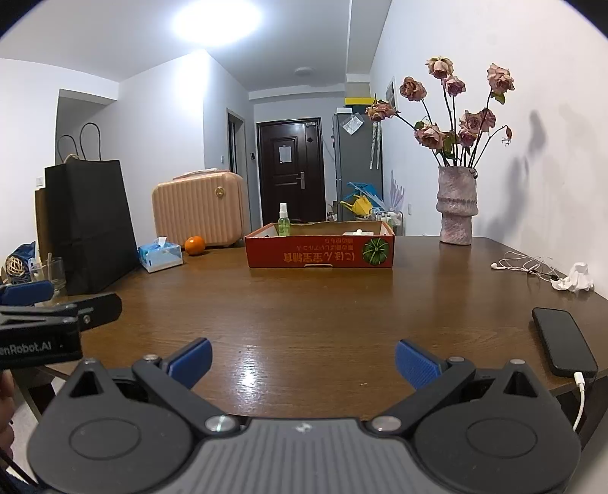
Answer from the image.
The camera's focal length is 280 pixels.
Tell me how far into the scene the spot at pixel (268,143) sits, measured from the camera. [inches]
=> 184.6 in
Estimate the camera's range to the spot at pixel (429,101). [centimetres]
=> 130.0 cm
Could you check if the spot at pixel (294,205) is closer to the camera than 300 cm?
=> No
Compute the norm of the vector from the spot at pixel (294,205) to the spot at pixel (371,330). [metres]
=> 4.861 m
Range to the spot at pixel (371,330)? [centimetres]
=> 34.6 cm
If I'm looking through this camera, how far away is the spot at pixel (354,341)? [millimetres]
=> 326 mm
